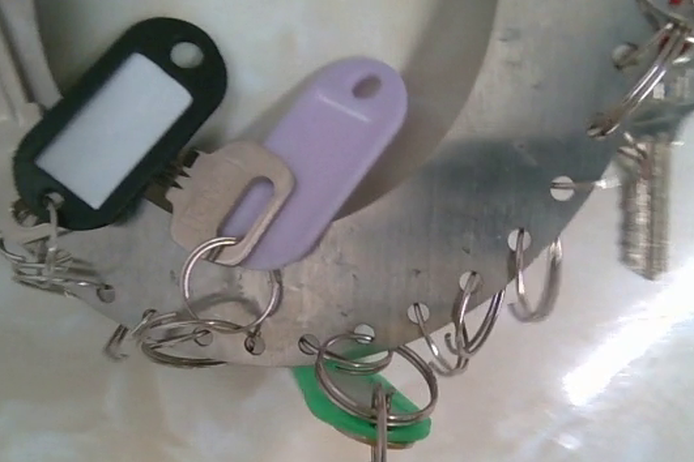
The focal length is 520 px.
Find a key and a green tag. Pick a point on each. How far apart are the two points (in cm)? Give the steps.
Key: at (693, 80), depth ≈ 9.2 cm
Green tag: at (322, 406), depth ≈ 10.6 cm
Difference across the image ≈ 9.2 cm
Depth difference = 10.6 - 9.2 = 1.4 cm
Distance = √(difference across the image² + depth difference²) = √(9.2² + 1.4²) = 9.3 cm
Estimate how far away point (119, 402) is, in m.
0.14
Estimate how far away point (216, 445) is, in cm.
14.0
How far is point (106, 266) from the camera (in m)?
0.11
